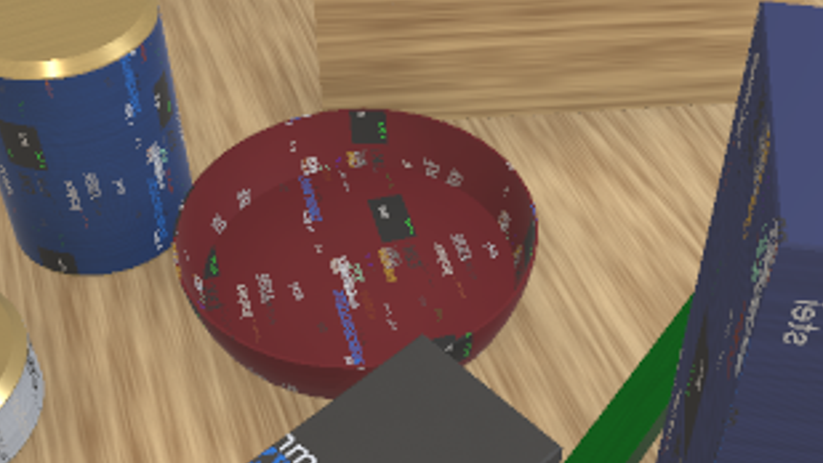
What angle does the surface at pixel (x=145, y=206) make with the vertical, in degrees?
0
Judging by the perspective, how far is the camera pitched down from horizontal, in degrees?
46
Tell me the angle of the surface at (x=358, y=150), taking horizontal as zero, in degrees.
71
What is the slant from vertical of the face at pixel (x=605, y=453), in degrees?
90
